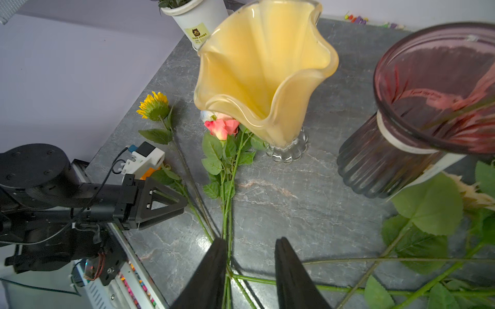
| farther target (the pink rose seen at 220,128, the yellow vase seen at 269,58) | pink rose |
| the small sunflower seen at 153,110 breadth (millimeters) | 82 |
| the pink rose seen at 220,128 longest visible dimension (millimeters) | 62 |
